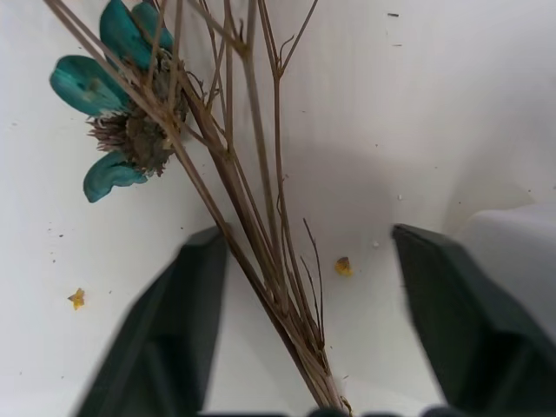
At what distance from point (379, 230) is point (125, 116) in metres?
0.090

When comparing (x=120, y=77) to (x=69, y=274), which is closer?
(x=120, y=77)

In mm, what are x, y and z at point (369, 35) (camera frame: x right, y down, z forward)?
(32, -61, 117)

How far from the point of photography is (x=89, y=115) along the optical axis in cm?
10.0

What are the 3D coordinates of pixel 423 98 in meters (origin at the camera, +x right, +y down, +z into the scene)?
(0.052, -0.040, 0.120)

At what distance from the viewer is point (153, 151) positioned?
0.106 metres

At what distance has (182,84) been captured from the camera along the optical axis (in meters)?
0.104

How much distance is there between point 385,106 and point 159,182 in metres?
0.081

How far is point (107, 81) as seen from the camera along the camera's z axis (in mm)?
95

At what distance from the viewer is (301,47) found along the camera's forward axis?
11.4cm

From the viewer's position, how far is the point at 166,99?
10.2 cm

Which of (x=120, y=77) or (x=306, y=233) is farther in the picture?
(x=306, y=233)

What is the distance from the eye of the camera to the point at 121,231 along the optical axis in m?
0.113

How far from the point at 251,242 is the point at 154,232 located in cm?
3.2

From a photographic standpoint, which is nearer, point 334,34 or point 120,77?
point 120,77

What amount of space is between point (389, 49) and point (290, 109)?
0.041 m

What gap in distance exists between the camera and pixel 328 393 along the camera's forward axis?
120 mm

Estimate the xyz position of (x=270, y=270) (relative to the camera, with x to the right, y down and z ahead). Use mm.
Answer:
(-2, 20, 115)

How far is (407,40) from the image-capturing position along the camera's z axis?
0.119 metres

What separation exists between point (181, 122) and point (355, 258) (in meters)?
0.073

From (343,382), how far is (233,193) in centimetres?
7.7
